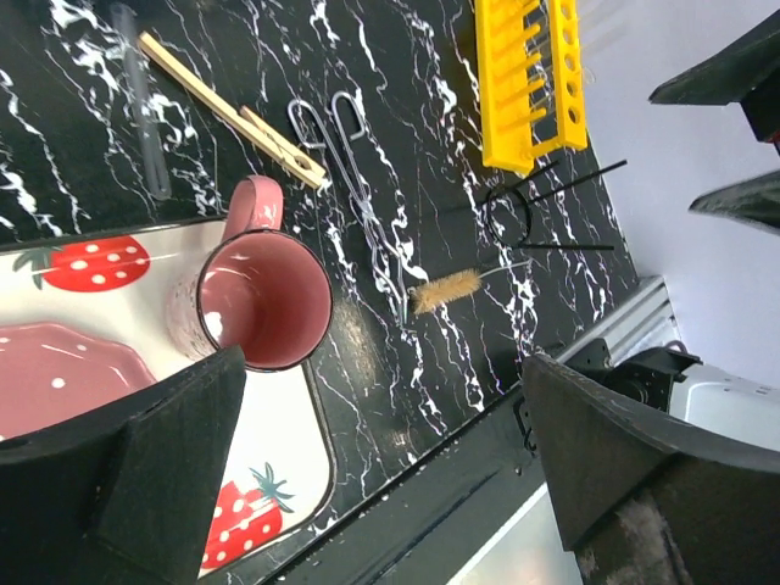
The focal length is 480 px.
Coming at the pink cup from the side nearest the gripper: is that from the left or right in the image?
Right
If this photo were rotated a quarter turn anticlockwise, which part would the pink cup end up in, top or bottom?
Bottom
